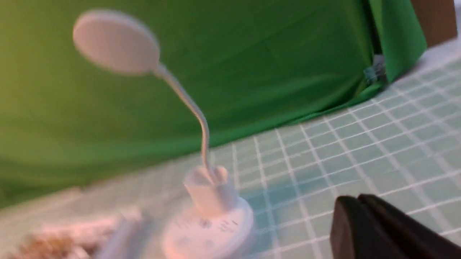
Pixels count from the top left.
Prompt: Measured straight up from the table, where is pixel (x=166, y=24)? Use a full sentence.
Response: Relative to the table, the height of pixel (x=166, y=24) is 25.3 cm.

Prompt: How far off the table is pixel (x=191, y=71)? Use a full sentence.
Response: Relative to the table, the height of pixel (x=191, y=71) is 16.0 cm.

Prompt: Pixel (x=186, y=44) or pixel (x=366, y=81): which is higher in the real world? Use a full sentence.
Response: The one that's higher is pixel (x=186, y=44).

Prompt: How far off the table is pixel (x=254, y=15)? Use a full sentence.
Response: Relative to the table, the height of pixel (x=254, y=15) is 21.2 cm.

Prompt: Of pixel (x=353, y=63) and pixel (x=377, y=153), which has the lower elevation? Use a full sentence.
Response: Of pixel (x=353, y=63) and pixel (x=377, y=153), pixel (x=377, y=153) is lower.

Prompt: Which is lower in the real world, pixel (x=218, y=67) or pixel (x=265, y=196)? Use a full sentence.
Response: The one that's lower is pixel (x=265, y=196).

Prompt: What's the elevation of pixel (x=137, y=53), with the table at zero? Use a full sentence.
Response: Pixel (x=137, y=53) is 27.8 cm above the table.

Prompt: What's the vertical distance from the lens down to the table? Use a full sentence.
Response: The lens's height over the table is 34.1 cm.

